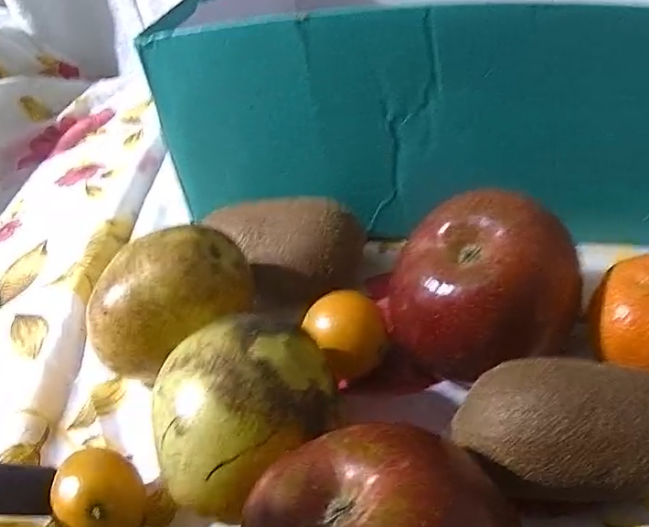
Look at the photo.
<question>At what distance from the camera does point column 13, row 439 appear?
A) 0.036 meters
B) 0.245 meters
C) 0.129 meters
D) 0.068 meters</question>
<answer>B) 0.245 meters</answer>
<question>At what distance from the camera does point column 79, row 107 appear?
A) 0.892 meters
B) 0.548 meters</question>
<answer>B) 0.548 meters</answer>
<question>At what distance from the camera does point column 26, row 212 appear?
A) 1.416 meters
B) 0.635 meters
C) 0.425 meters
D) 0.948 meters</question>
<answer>C) 0.425 meters</answer>
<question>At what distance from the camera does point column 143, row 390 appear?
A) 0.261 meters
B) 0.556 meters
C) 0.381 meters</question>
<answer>A) 0.261 meters</answer>
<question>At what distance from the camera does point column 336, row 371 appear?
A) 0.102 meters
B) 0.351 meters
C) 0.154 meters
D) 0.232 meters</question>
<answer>D) 0.232 meters</answer>
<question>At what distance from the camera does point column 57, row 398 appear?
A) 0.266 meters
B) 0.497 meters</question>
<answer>A) 0.266 meters</answer>
